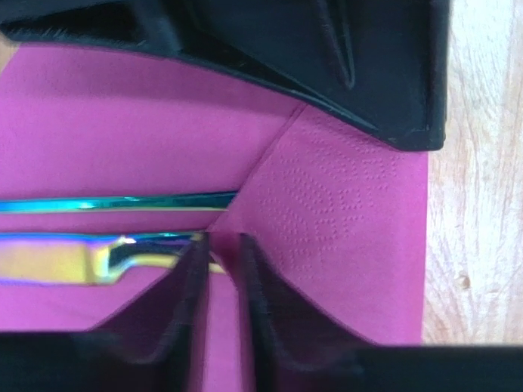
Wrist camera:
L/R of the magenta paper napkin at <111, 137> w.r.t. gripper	left
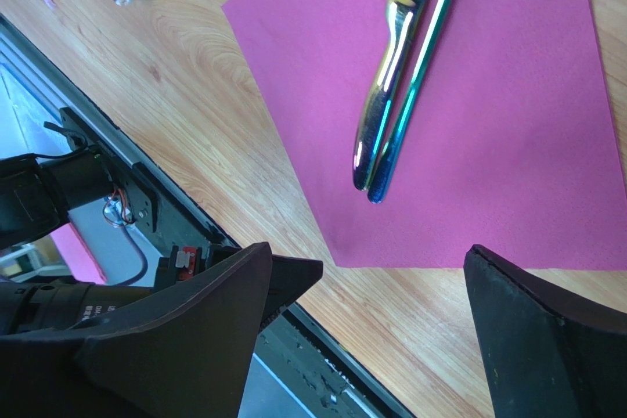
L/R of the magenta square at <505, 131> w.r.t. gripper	right
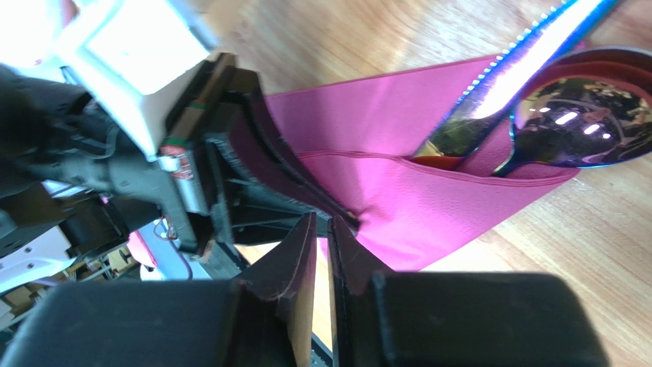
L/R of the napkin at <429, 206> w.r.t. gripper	right
